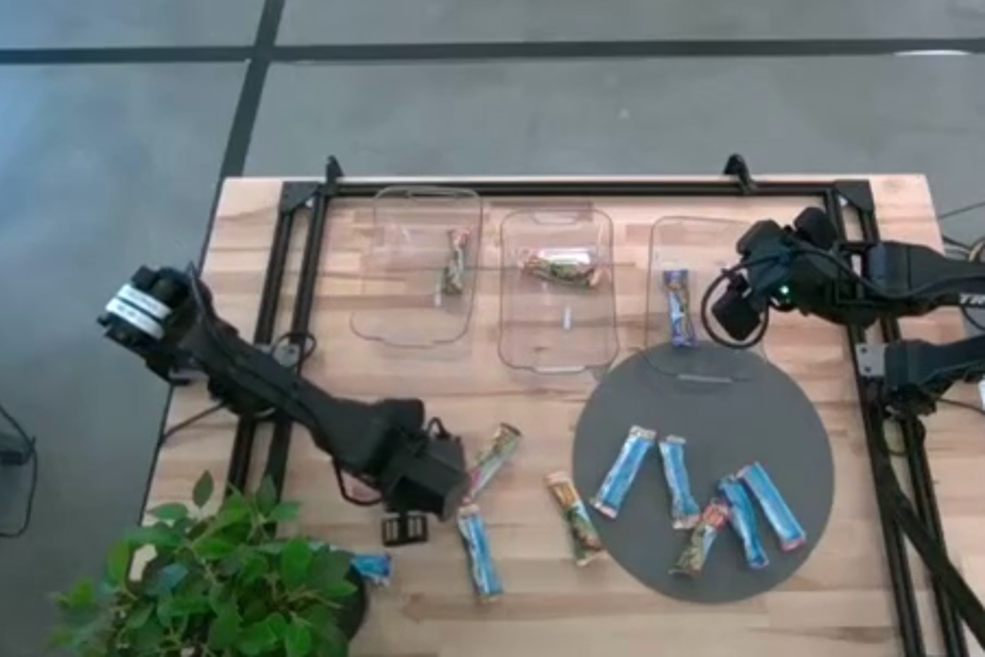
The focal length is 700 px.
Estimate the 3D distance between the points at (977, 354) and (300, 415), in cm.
77.5
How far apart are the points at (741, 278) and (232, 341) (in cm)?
57.9
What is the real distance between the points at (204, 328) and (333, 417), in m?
0.150
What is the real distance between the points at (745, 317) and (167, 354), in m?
0.628
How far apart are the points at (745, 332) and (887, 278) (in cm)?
19.6
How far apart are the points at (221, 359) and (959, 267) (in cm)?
72.9
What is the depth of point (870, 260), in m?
0.718
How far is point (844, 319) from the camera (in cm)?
75.6
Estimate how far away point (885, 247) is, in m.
0.712
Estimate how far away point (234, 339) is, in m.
0.667
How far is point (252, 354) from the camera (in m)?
0.674
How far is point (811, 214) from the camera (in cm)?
85.2
